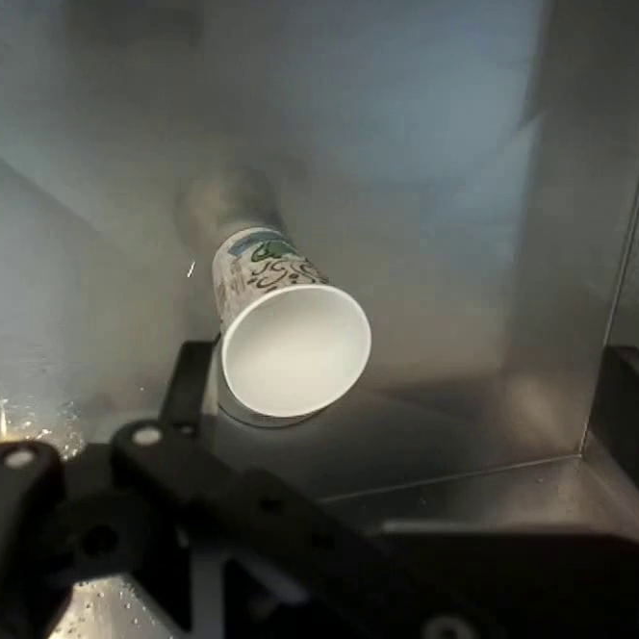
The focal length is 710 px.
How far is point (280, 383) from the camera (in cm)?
41.4
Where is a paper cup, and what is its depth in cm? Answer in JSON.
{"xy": [297, 334], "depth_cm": 40.8}
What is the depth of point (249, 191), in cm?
47.1
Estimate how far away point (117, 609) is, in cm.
58.6
